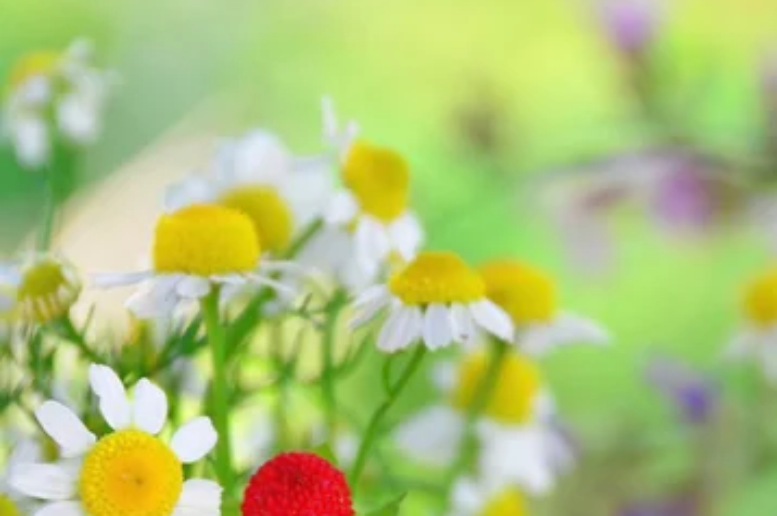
[request] How far from the camera would you say the green stem at pixel (220, 391) is in inches? Number only.
[reply] 8.5
[request] Under 5 inches from the camera, pixel (489, 443)?
[reply] No.
[request] what depth is pixel (313, 501) at
Measure in inches. Number only.
[reply] 7.8
